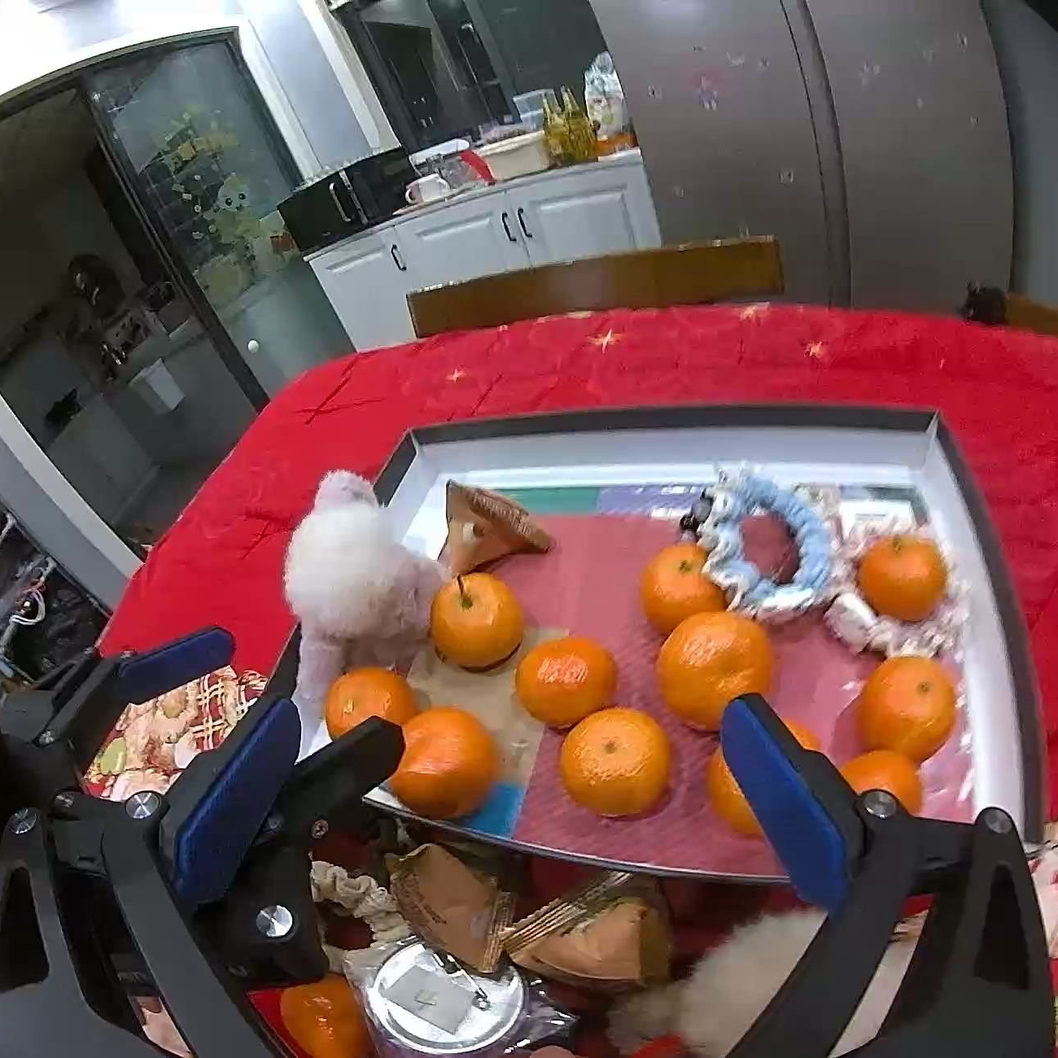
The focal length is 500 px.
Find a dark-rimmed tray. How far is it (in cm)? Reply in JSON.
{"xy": [674, 419], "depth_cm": 24.3}
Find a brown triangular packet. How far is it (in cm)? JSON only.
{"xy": [490, 529], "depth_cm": 23.4}
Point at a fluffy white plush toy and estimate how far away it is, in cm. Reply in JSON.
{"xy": [356, 579], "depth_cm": 18.7}
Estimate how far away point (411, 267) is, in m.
1.56
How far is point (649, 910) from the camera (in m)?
0.11
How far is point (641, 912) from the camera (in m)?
0.10
